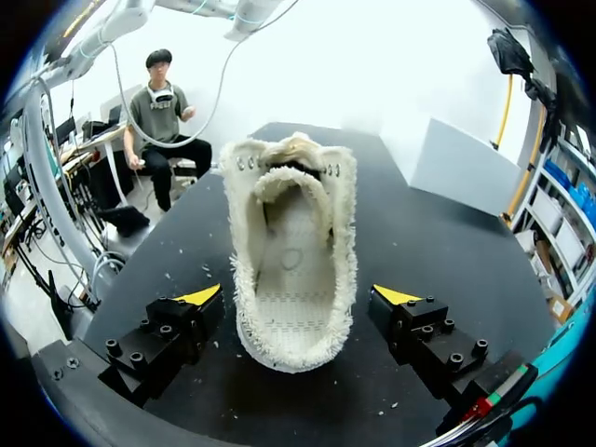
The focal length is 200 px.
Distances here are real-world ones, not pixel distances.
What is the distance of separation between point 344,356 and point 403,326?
0.233 feet

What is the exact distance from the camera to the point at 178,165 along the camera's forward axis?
1688mm

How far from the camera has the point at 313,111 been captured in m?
1.372

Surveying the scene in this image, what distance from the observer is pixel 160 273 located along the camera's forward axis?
0.491 feet

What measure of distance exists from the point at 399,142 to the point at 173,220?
49.0 centimetres

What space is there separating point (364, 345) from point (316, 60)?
162.5 cm

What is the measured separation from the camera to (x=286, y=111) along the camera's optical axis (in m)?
1.399

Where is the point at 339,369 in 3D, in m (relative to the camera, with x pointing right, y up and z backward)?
(0.028, -0.102, -0.106)

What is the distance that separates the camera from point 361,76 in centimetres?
112.6

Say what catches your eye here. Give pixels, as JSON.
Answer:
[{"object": "shoe", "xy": [293, 271]}]

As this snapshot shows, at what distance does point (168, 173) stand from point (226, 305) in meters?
1.277

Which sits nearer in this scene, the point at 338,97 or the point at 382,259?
the point at 382,259

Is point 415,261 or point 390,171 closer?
point 415,261

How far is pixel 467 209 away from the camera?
29.8cm

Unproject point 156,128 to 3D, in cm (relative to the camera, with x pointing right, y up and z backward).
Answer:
(-96.5, 62.6, -96.3)

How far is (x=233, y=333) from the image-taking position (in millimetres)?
121

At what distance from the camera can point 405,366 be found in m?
0.103

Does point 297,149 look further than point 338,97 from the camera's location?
No
